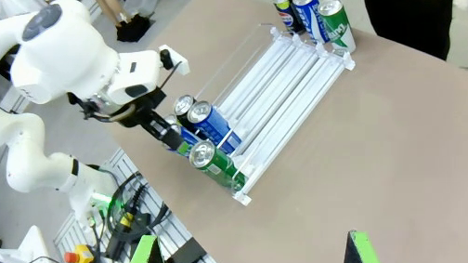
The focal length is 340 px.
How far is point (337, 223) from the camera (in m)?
0.566
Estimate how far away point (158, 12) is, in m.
3.109
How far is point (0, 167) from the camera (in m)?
3.570
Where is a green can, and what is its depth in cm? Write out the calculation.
Pixel: (206, 158)
Opposite edges: (211, 177), (226, 154)
Size in the image = √((226 - 211)² + (177 - 154)²) = 27 px
Actual size ≈ 4.8 cm
Distance = focal length · actual size / size in the image = 340 · 4.8 / 27 = 60.4 cm
